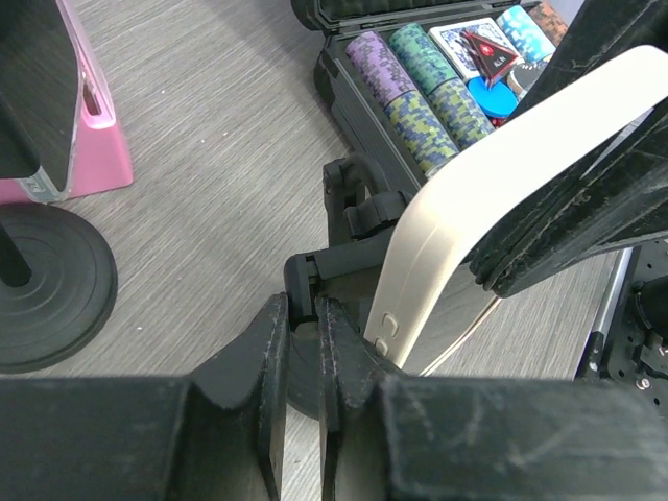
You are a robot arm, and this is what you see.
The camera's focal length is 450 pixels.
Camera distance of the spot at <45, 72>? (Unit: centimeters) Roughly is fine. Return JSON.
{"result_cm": 15}
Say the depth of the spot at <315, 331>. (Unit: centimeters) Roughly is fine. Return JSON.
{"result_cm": 14}
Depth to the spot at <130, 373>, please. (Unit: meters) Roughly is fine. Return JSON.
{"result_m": 0.29}
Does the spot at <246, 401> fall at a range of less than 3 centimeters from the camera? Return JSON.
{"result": false}
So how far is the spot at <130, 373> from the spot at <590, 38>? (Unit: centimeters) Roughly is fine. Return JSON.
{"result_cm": 29}
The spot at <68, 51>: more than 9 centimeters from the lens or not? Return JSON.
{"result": true}
